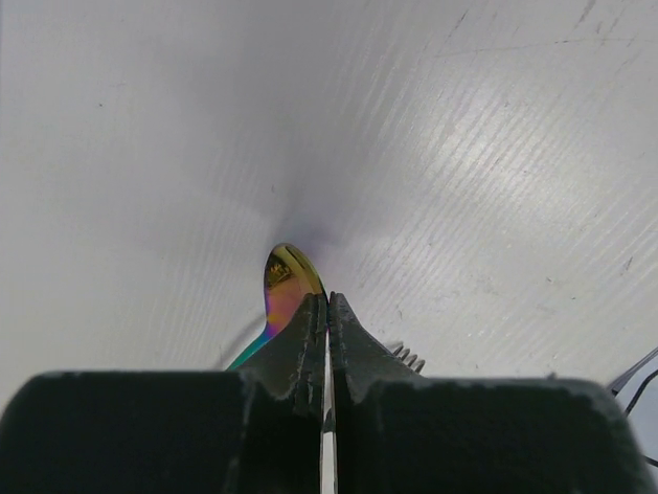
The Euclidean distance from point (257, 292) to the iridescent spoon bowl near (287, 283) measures 2.4 centimeters.
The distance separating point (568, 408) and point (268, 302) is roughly 15.3 centimeters.
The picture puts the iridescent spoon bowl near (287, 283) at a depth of 16.5 centimeters.
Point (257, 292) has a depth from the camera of 18.3 centimeters.
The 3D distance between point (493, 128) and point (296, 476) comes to 12.5 centimeters.
